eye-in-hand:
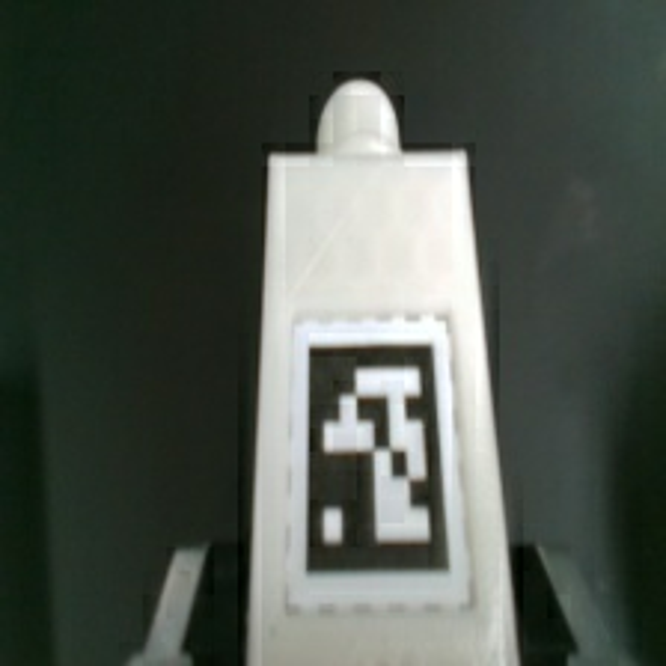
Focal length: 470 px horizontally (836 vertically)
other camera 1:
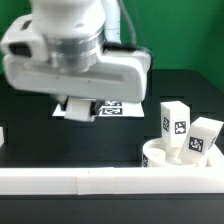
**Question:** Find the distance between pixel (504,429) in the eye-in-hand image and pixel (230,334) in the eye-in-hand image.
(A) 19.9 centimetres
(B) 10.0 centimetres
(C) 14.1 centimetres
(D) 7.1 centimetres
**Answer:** B

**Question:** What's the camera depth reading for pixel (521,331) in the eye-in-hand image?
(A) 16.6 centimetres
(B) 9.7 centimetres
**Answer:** A

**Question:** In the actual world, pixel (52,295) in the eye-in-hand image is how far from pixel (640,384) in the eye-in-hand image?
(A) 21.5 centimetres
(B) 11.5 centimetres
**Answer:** A

